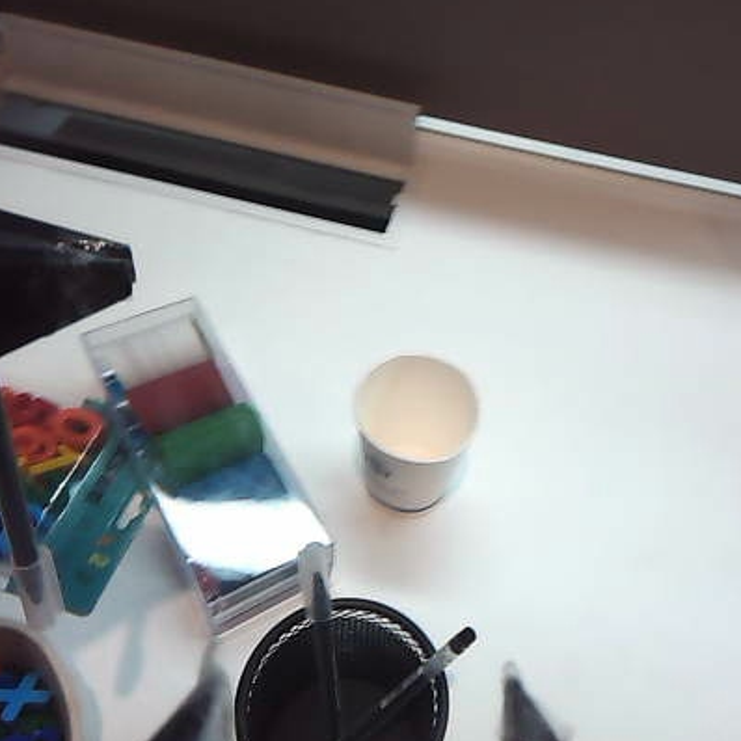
Looking down the gripper's axis, the fingertips are behind the cup @ (x=416, y=401) by 34.2 cm.
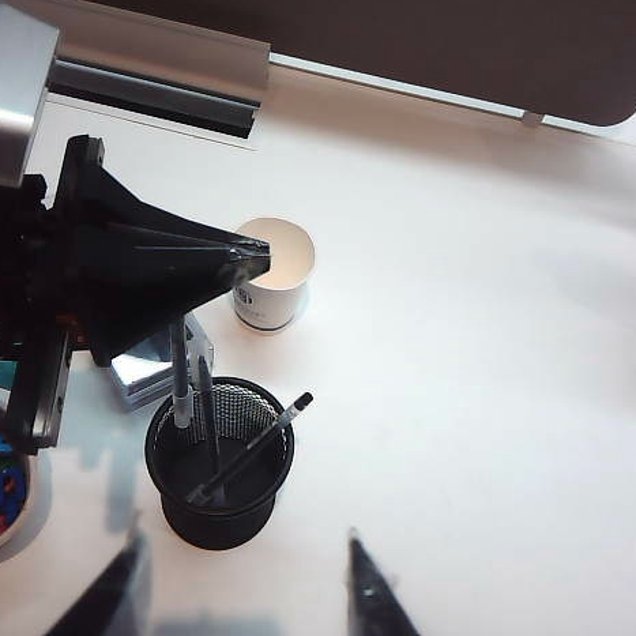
Looking down the gripper's axis, the fingertips are behind the pen container @ (x=228, y=523) by 20.1 cm.
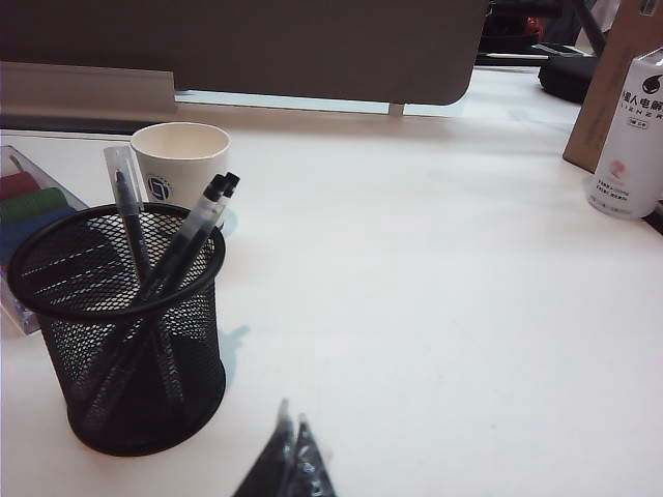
Looking down the gripper's axis, the fingertips are behind the cup @ (x=188, y=144) by 31.1 cm.
